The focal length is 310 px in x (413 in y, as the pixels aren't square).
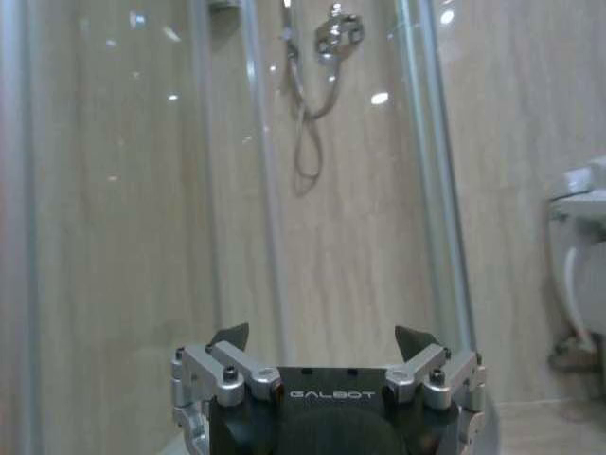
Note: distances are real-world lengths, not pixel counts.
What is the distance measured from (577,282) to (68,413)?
4.318 feet

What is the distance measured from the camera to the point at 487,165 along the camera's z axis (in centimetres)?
118.6

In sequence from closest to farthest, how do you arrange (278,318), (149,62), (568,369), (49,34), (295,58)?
(278,318) → (49,34) → (149,62) → (568,369) → (295,58)

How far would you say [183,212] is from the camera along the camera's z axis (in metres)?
1.056

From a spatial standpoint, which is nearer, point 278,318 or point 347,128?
point 278,318

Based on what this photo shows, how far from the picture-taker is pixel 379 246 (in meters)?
1.245

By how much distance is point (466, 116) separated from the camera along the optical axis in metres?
1.212

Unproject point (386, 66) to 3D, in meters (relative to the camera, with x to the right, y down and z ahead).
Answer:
(0.336, -0.521, 1.292)

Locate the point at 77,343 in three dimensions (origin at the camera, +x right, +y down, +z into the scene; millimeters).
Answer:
(-429, 155, 574)

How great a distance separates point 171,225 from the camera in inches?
38.05

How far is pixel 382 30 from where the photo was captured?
1301mm

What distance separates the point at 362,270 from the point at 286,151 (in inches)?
19.78

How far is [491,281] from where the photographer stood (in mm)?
1155

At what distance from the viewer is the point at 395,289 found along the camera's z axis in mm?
1219

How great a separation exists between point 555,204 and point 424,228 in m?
0.421

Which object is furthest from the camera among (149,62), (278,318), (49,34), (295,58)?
(295,58)

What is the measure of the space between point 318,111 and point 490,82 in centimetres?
68.4

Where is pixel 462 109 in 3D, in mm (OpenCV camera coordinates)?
(616, -365, 1216)

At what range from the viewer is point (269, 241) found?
538 mm

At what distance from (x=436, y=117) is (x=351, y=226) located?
524 millimetres

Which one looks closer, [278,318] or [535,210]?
[278,318]

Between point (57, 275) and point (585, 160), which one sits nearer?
point (57, 275)

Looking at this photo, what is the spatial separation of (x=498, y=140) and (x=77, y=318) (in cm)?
137.4
